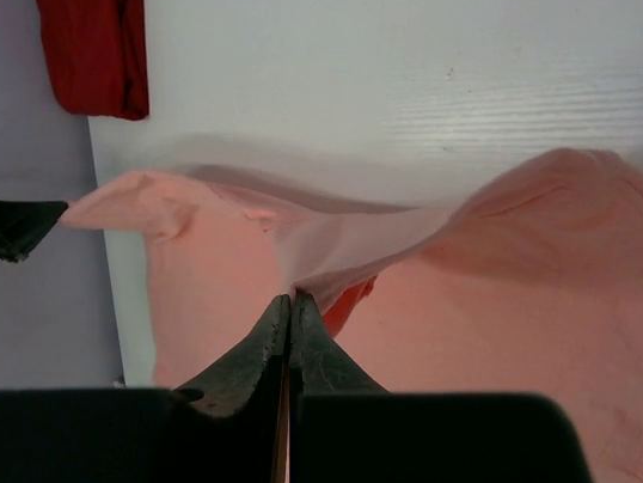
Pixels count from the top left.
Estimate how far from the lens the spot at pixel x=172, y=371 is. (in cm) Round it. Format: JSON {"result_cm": 70}
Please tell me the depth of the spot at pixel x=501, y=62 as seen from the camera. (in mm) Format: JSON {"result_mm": 288}
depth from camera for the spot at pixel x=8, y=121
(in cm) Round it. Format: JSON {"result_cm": 69}
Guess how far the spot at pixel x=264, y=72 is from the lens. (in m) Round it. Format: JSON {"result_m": 0.44}
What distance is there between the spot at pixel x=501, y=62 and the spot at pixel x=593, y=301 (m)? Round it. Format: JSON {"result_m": 0.15}
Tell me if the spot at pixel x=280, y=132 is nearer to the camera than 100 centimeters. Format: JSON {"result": true}
